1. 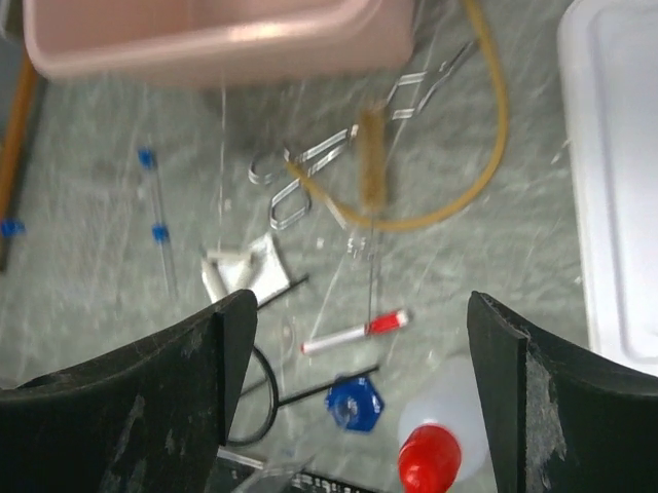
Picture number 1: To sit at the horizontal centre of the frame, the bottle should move left.
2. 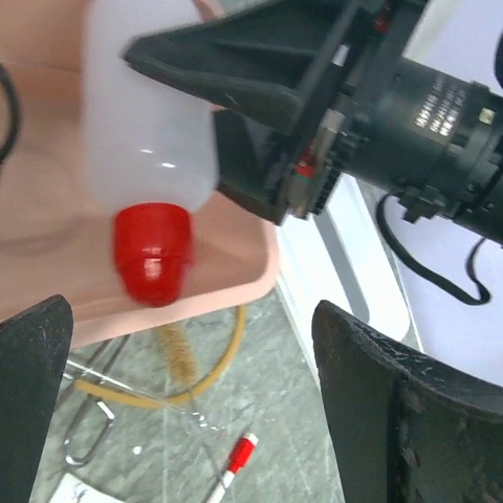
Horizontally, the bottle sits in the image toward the left.
